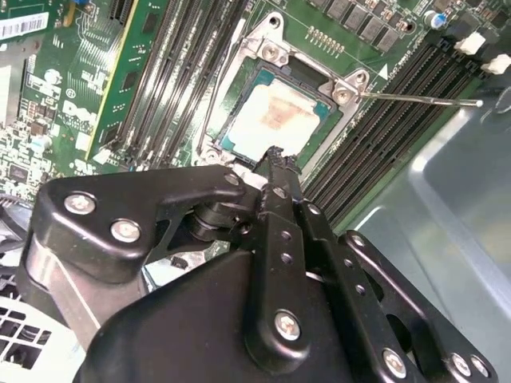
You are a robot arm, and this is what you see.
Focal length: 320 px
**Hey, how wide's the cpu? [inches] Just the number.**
1.7

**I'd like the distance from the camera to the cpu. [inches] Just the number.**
7.0

